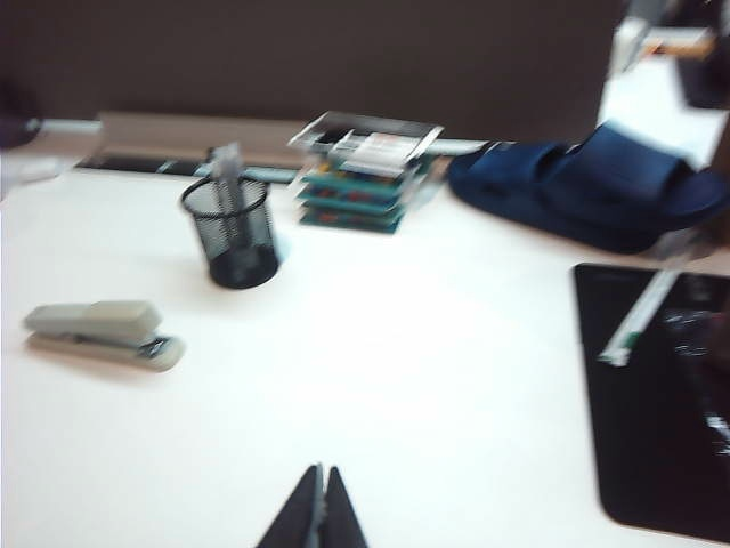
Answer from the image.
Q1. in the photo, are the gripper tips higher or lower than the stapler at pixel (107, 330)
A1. lower

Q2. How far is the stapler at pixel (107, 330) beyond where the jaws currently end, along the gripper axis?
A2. 30.6 centimeters

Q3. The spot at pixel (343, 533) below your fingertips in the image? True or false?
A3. true

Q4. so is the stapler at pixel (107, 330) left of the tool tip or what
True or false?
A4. true

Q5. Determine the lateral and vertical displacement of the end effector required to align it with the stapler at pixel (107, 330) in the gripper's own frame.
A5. left by 23.5 centimeters / down by 20.8 centimeters

